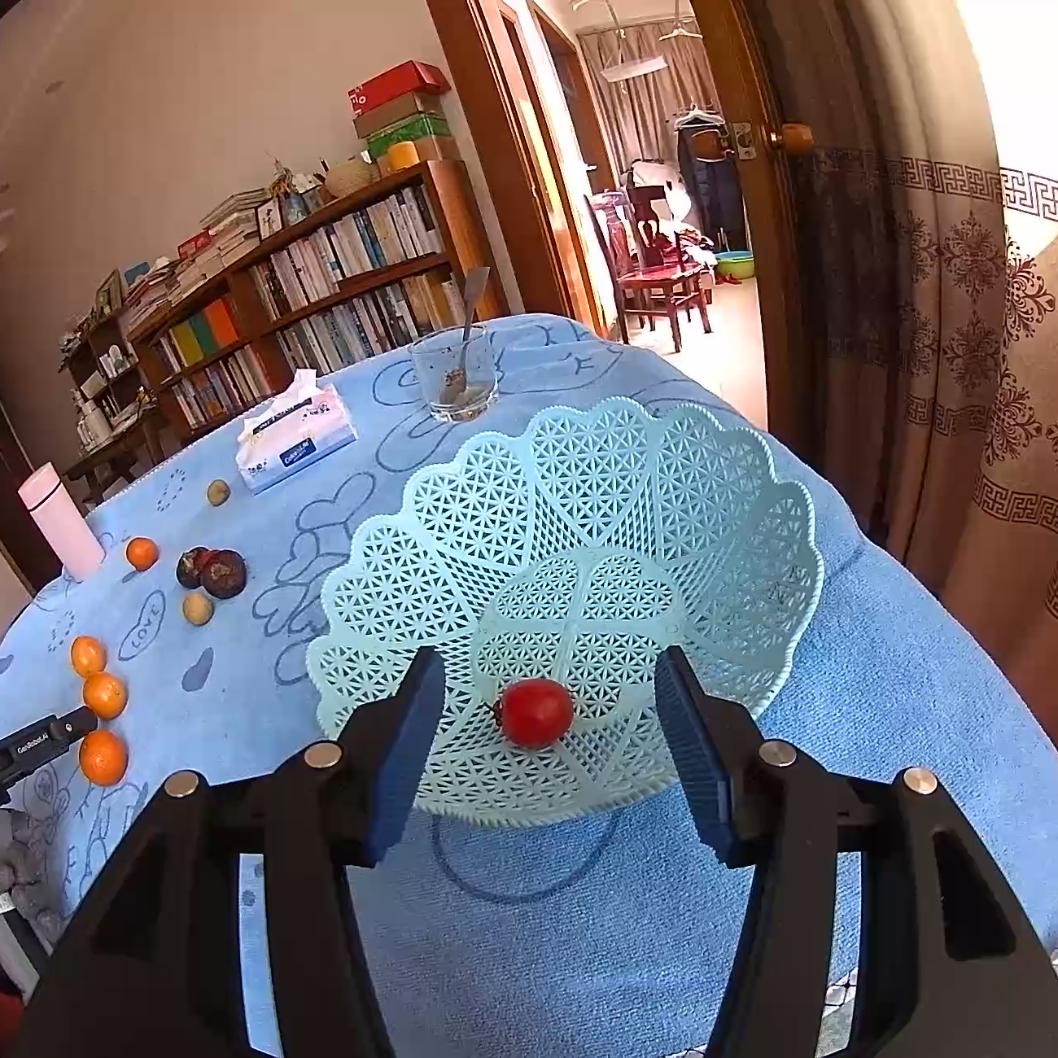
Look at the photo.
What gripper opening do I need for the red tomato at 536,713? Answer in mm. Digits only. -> 30
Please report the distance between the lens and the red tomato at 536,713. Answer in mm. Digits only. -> 179
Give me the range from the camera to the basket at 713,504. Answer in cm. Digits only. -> 22.6
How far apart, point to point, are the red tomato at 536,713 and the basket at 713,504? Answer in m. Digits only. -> 0.124
